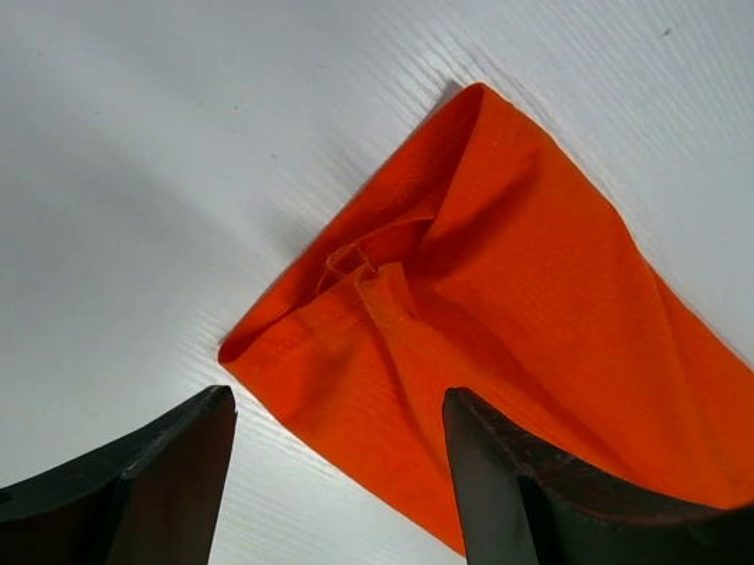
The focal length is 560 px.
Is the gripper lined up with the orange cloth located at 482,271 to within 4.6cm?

No.

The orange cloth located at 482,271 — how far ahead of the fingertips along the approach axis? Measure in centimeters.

10.3

